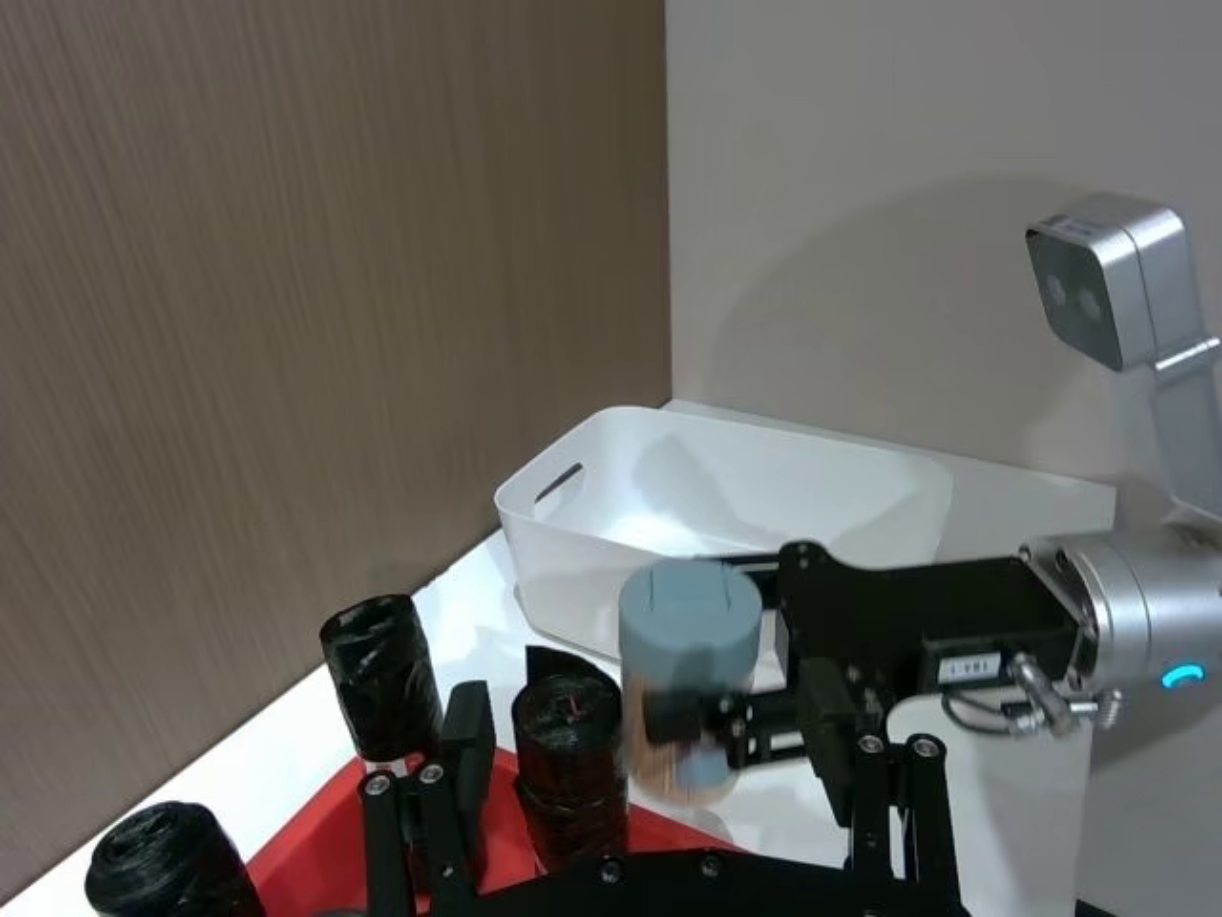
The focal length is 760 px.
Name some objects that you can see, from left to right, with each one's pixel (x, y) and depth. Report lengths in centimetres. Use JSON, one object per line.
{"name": "black wrapped cylinder", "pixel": [165, 858], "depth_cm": 26.4}
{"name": "red mat", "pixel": [316, 862], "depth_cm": 37.3}
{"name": "black wrapped cylinder", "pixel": [375, 650], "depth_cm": 34.8}
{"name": "black wrapped cylinder", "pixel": [571, 780], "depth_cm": 29.5}
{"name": "white plastic bin", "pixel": [623, 490], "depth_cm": 69.9}

